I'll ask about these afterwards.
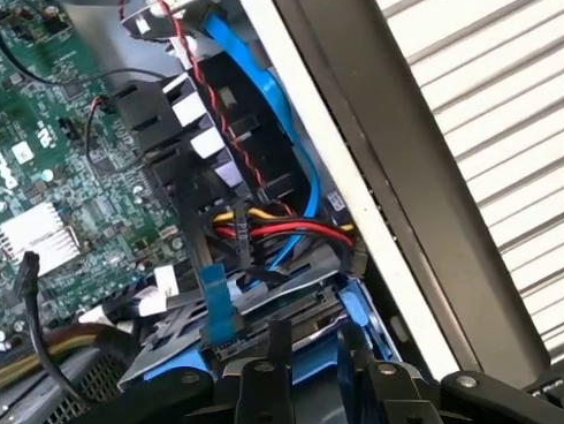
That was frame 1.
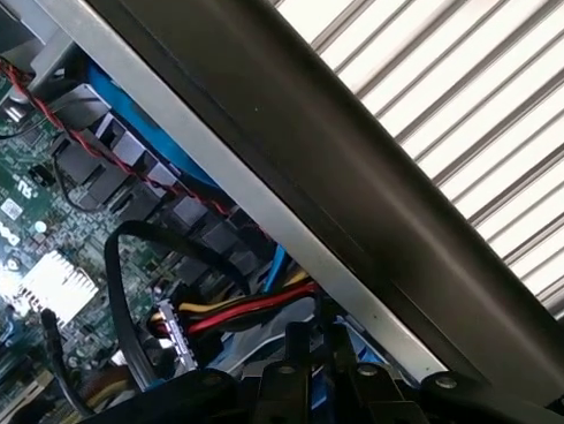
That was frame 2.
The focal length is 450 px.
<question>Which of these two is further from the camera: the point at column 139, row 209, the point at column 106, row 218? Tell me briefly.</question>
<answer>The farther one is the point at column 106, row 218.</answer>
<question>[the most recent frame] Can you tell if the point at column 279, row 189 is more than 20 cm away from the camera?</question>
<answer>No</answer>
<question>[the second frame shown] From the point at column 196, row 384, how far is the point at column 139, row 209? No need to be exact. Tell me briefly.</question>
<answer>The distance is about 15 cm.</answer>
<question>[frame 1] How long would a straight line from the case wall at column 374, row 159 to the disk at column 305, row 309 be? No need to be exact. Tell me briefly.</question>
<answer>It's about 7 cm.</answer>
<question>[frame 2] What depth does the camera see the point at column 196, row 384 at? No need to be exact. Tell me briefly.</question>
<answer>Around 10 cm.</answer>
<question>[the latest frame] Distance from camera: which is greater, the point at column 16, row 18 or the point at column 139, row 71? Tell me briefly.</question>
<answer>The more distant is the point at column 16, row 18.</answer>
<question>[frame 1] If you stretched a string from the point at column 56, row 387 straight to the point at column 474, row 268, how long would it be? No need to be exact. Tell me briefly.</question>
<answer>approx 24 cm</answer>
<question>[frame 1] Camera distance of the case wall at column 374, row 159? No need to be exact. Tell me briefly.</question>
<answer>Roughly 17 cm from the viewpoint.</answer>
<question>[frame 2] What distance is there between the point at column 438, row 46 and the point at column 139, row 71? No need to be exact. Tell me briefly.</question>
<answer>I get 22 cm.</answer>
